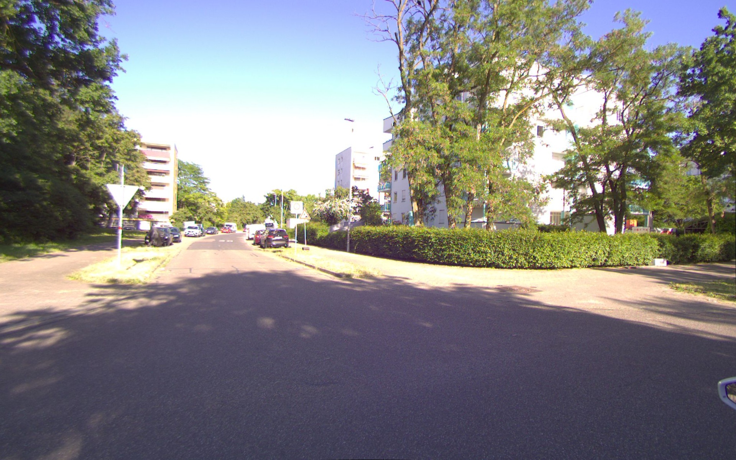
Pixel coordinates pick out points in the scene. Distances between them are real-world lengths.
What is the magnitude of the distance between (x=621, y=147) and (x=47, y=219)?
3515 centimetres

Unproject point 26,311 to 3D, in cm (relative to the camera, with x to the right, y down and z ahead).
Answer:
(-622, 136, 682)

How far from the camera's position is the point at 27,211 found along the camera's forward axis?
21744 mm

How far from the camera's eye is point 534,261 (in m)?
15.5

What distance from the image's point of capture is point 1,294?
7.87 metres

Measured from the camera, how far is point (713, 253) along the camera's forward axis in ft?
74.9

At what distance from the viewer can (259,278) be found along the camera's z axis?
11.5 m

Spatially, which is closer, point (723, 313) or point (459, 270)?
point (723, 313)

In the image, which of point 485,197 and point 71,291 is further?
point 485,197

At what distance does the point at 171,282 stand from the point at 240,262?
5.26 meters

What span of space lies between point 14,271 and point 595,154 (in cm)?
2676

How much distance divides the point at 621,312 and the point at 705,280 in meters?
7.62

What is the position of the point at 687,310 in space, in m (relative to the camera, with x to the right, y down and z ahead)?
(7.01, 1.66, 8.36)

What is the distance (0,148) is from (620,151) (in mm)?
40421

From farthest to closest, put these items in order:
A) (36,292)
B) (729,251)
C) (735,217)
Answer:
(735,217) → (729,251) → (36,292)

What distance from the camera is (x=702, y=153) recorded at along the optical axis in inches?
702

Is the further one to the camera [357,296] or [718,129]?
[718,129]

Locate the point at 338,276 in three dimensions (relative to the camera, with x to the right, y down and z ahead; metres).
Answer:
(-1.11, 1.44, 13.07)

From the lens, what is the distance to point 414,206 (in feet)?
76.1

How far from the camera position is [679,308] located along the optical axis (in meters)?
8.59

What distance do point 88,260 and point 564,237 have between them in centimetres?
1872

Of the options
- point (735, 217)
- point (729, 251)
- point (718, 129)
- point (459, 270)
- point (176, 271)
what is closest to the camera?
point (176, 271)

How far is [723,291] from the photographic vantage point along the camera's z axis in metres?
10.7
